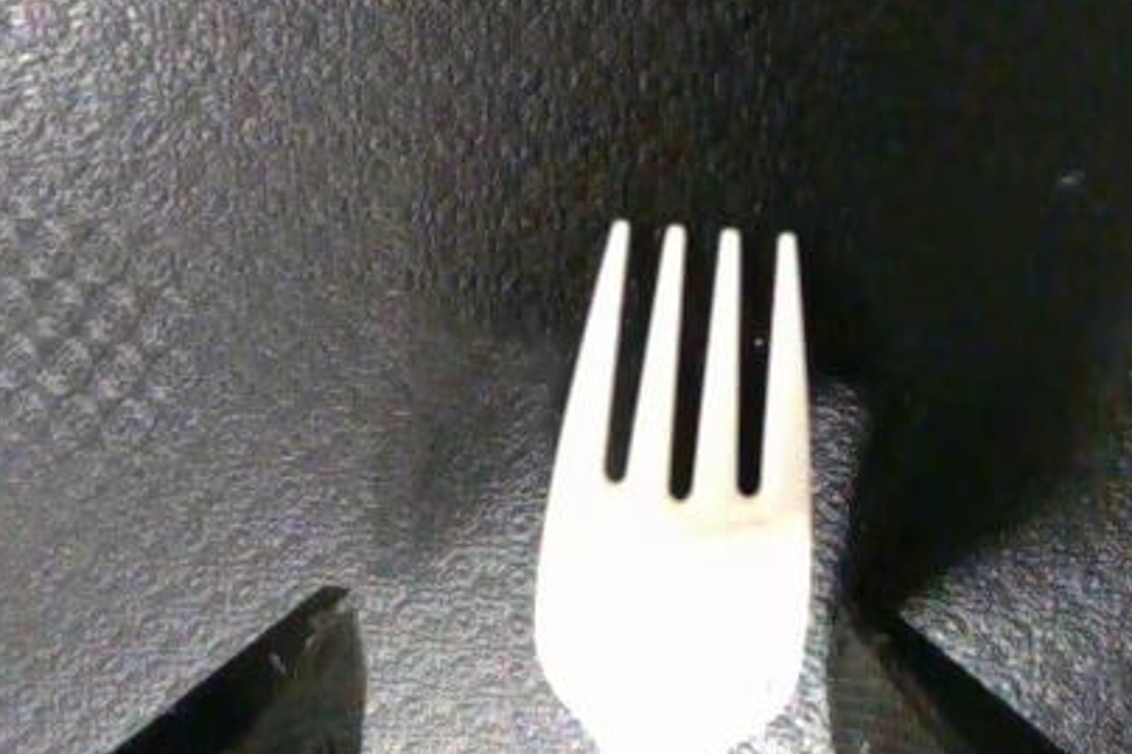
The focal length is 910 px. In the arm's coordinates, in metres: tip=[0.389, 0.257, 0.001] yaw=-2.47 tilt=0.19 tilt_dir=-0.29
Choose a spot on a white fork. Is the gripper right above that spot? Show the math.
White fork: at (676, 576)
Where the gripper would land: (581, 640)
Offset right in the image ~ 0.010 m
Offset up in the image ~ 0.015 m
Image right, in the arm's axes = (cos(yaw), sin(yaw)) = (cos(-2.47), sin(-2.47)) = (-0.783, -0.622)
Image up, in the arm's axes = (-sin(yaw), cos(yaw)) = (0.622, -0.783)
Move = offset right * image right + offset up * image up = 0.010 * (-0.783, -0.622) + 0.015 * (0.622, -0.783) = (0.001, -0.018) m
New position = tip + move = (0.389, 0.257) + (0.001, -0.018) = (0.390, 0.239) m
Distance to move = sqrt(0.001**2 + (-0.018)**2) = 0.018 m
Lined up (within 0.02 m)? 0.018 < 0.02, so yes
